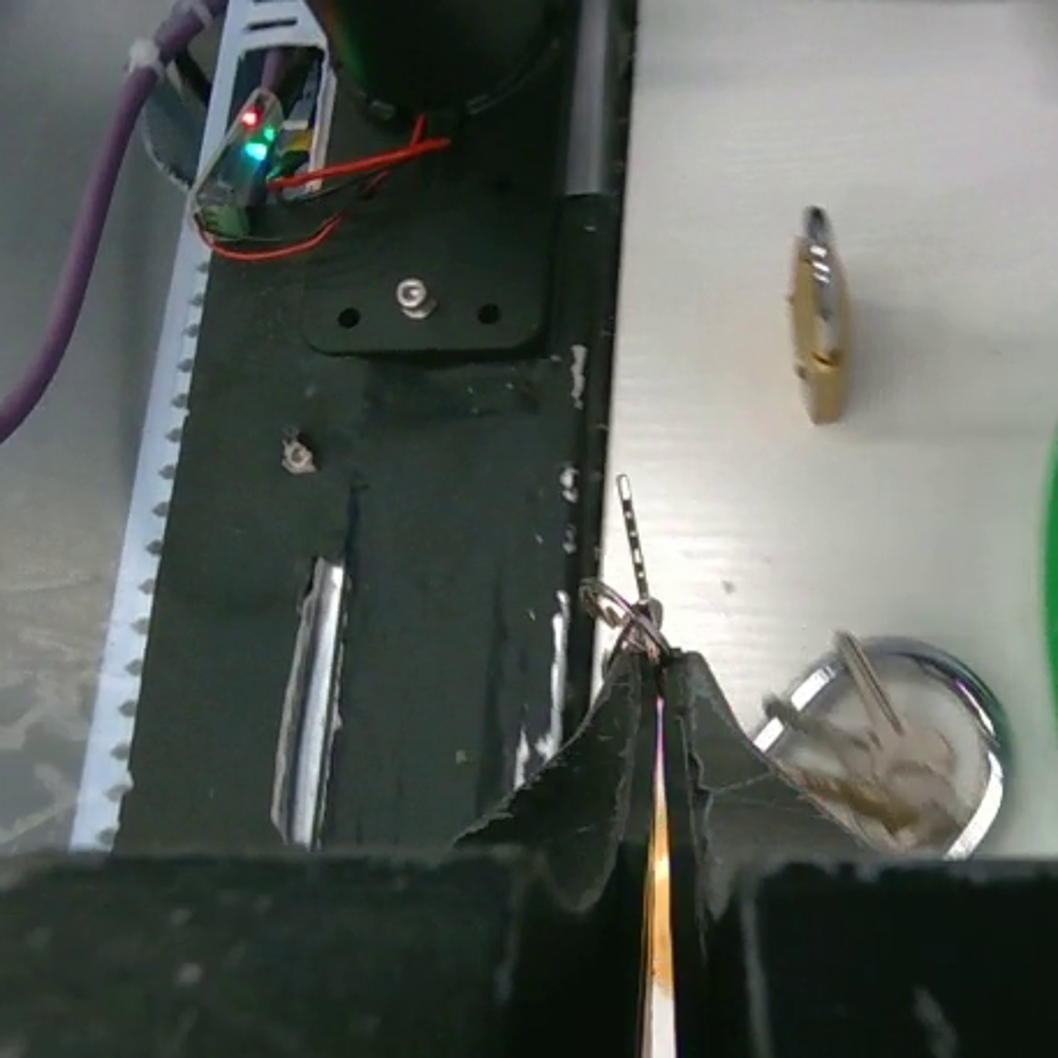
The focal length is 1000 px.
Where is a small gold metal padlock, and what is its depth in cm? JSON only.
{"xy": [818, 295], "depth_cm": 21.8}
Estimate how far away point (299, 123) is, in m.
0.30
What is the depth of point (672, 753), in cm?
10.3
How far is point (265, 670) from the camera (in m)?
0.26
